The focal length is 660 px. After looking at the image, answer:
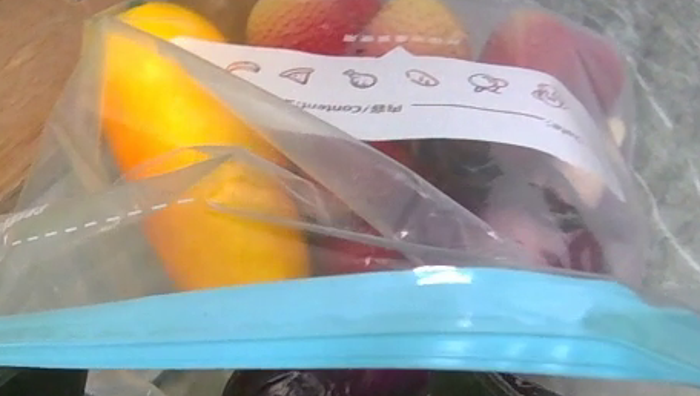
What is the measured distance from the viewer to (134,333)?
0.092 metres

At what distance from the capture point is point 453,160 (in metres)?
0.161

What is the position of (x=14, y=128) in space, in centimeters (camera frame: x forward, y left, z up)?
(27.4, 14.3, 3.0)

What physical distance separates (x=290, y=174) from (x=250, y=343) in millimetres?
69

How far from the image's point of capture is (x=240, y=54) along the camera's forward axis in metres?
0.184

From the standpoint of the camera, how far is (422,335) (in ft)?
0.283

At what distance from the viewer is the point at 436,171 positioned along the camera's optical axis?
6.35 inches

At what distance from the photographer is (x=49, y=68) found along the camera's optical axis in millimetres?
300

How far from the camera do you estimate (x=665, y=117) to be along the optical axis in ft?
1.246

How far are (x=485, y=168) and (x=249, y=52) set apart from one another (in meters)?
0.072

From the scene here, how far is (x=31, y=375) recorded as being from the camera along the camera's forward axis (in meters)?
0.108

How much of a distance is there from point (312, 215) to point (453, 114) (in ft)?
0.146

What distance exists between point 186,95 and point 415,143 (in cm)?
5.8

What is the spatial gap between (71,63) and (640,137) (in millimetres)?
289

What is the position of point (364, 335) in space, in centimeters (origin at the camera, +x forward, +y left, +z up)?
(8.7, -0.2, -1.8)

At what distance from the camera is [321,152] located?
6.07 inches

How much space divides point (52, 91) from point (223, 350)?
0.799 ft

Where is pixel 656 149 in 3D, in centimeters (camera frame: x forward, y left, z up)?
(36.2, -15.7, 2.4)
